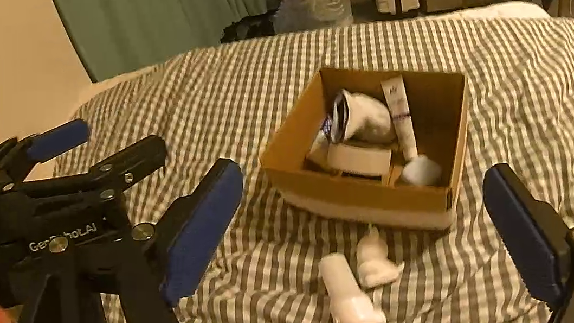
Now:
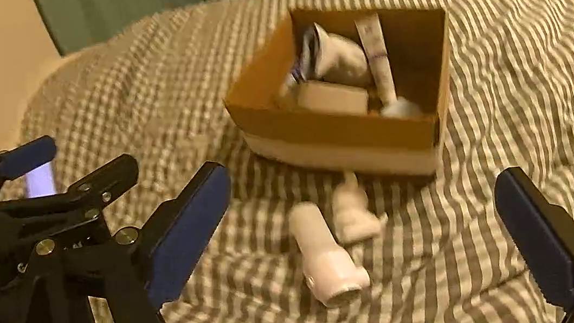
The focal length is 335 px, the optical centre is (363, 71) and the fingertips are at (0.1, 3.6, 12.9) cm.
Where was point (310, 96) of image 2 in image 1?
[338, 157]
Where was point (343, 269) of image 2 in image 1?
[364, 312]
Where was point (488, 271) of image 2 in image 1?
[485, 318]
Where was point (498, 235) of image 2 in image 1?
[498, 285]
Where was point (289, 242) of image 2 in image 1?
[318, 284]
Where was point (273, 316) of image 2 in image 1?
out of view
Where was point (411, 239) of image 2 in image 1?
[423, 286]
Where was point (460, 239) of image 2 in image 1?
[465, 288]
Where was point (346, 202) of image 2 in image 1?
[368, 254]
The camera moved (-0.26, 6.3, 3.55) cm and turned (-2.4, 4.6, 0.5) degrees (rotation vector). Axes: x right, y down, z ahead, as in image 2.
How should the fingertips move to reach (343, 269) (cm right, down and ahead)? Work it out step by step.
In image 1: (364, 312)
Lens distortion: too large to triangulate
Estimated depth ≈ 24.4 cm
Right of the camera ≈ -1.7 cm
Down from the camera ≈ 16.4 cm
Offset = (right, down, depth) − fingertips = (-1.7, 16.4, 24.4) − (0.1, 3.6, 12.9) = (-1.8, 12.8, 11.5) cm
Would closing now pinch that exact spot? no
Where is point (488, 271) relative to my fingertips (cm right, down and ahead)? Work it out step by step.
In image 1: (485, 318)
Lens distortion: too large to triangulate
Estimated depth ≈ 22.9 cm
Right of the camera ≈ 10.4 cm
Down from the camera ≈ 16.7 cm
Offset = (right, down, depth) − fingertips = (10.4, 16.7, 22.9) − (0.1, 3.6, 12.9) = (10.3, 13.1, 10.0) cm
Would closing now pinch that exact spot? no
